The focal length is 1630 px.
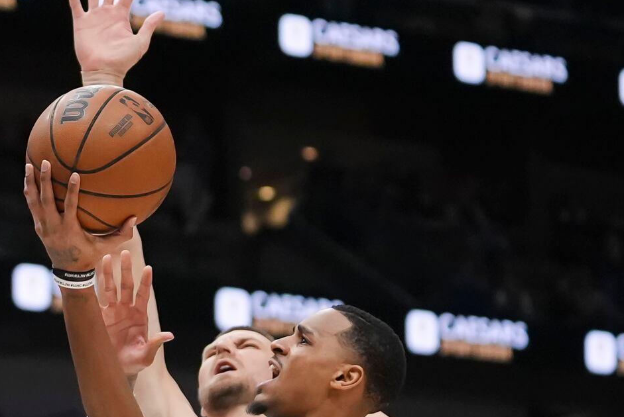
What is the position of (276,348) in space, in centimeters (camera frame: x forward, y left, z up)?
(381, 8, -33)

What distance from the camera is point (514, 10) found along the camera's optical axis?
14713 mm

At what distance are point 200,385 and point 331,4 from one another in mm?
9633

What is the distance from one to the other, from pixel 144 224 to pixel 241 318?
3.52ft

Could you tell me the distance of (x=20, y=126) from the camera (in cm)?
1509

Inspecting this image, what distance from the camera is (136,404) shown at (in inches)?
125

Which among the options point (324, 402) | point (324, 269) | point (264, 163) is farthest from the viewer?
point (264, 163)

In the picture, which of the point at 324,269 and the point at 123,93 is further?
the point at 324,269

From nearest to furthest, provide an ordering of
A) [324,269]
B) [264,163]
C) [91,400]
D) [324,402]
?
[91,400] → [324,402] → [324,269] → [264,163]

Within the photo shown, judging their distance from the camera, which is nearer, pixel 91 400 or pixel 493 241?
pixel 91 400

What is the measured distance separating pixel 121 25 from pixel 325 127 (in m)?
13.9

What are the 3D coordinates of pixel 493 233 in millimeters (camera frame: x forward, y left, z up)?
(15220, -1682, -232)

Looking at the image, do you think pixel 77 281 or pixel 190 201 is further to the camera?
pixel 190 201

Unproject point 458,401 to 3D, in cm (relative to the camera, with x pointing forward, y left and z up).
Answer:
(1714, -154, -203)

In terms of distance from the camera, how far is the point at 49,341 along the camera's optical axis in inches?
547

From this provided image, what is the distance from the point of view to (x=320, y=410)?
3752 millimetres

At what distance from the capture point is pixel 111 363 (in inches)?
123

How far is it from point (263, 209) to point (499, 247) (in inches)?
91.4

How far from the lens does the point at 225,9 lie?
44.9 feet

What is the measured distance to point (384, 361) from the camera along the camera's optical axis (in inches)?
151

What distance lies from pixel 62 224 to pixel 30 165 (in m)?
0.15

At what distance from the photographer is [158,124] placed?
12.1 ft

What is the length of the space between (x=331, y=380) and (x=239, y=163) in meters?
13.0
